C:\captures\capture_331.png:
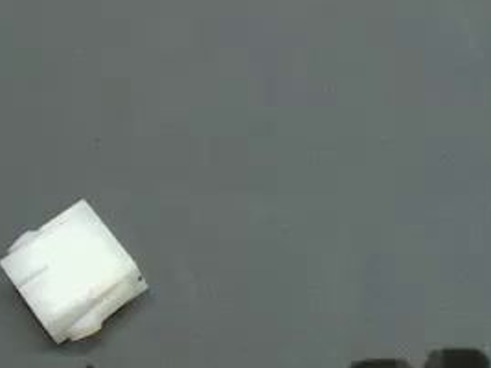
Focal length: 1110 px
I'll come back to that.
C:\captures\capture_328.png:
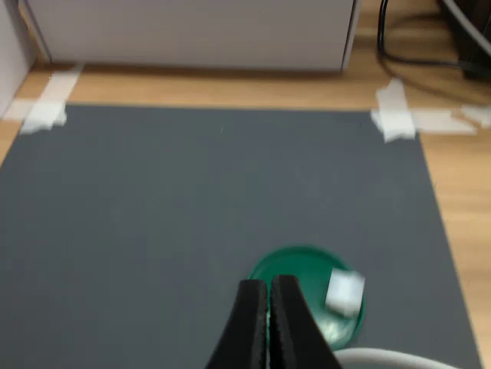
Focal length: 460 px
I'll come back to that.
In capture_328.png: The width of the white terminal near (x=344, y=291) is 1.0in.
